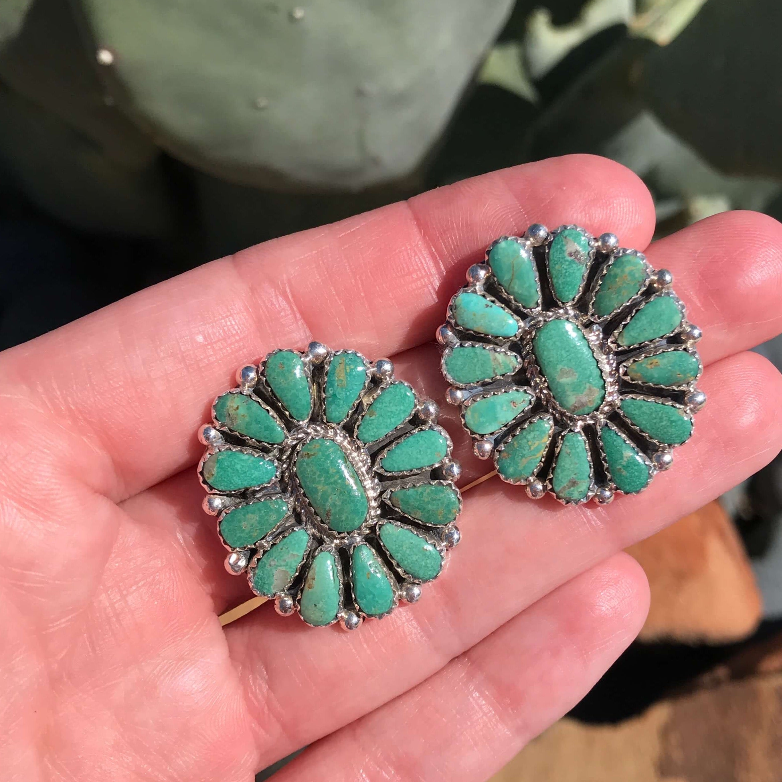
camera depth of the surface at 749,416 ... 180 mm
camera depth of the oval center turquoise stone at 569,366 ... 173 mm
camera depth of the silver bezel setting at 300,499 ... 173 mm
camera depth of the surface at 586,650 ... 177 mm
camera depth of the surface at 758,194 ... 232 mm
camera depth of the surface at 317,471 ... 171 mm
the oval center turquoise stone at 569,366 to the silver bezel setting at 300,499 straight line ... 36 mm
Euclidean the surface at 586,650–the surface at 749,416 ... 36 mm
